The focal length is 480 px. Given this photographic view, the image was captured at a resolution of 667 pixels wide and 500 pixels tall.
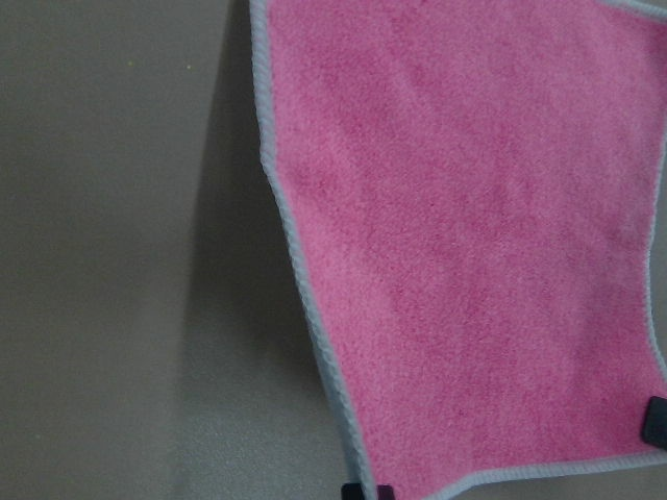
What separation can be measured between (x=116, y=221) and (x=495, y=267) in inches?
6.29

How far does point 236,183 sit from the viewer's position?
181 mm

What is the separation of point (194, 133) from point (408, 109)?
0.283 ft

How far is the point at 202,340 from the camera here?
181 mm

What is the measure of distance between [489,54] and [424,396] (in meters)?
0.153

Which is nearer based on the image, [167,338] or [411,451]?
[167,338]

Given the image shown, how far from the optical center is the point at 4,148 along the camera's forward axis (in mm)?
154

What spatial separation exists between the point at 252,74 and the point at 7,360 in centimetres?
13.0

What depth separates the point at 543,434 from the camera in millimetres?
232

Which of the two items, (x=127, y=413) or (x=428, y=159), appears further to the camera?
(x=428, y=159)

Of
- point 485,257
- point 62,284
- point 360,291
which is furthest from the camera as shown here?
point 485,257

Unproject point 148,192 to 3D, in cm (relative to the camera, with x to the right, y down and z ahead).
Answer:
(-6.5, -2.1, 17.1)

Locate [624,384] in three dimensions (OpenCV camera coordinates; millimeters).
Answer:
(151, 69, 250)

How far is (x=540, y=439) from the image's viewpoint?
231mm

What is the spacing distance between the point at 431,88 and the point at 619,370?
176 millimetres

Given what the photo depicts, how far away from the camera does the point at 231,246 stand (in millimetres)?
182

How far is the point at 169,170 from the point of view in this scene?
173 mm

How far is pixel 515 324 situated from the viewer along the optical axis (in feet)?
0.745

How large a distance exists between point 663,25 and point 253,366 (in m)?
0.273

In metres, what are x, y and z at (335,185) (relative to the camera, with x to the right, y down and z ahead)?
(0.001, -0.026, 0.189)

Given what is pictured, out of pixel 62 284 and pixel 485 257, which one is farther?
pixel 485 257

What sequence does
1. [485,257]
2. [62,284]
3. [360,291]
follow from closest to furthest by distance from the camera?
[62,284]
[360,291]
[485,257]

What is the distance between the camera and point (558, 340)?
0.237 metres
